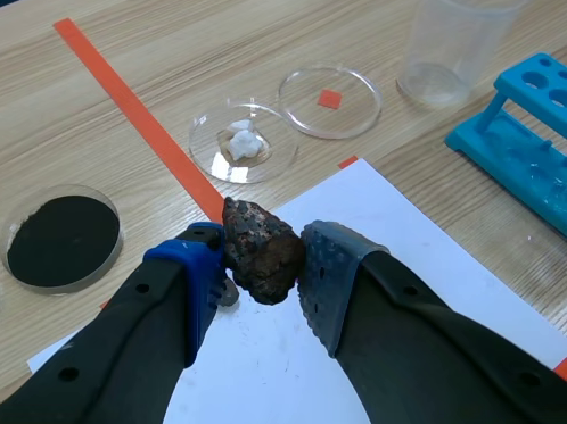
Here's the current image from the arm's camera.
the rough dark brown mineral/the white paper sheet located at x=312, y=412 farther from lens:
The white paper sheet.
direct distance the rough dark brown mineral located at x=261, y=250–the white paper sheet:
17.2 centimeters.
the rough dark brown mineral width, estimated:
2.6 centimeters.
